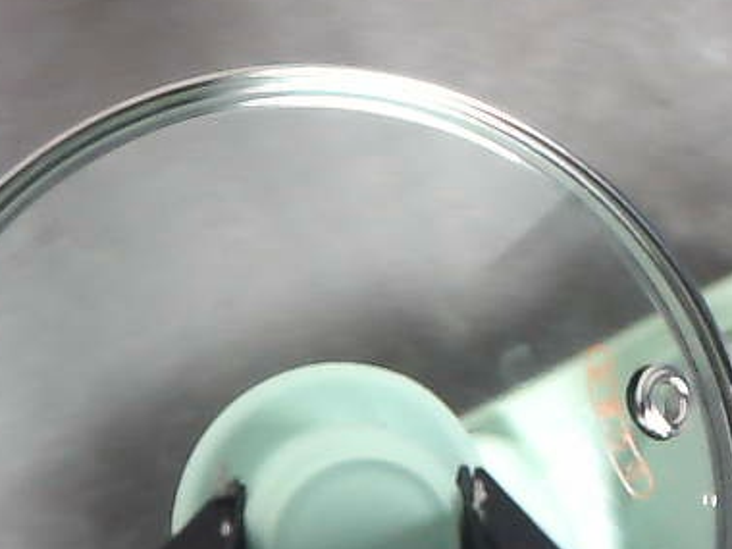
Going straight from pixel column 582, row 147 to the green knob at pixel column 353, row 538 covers 328 mm.
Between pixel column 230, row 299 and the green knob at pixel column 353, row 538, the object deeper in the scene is pixel column 230, row 299.
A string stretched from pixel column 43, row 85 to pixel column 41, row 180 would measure 253 mm.
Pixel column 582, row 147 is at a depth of 403 mm.
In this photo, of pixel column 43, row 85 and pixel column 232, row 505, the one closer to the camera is pixel column 232, row 505.
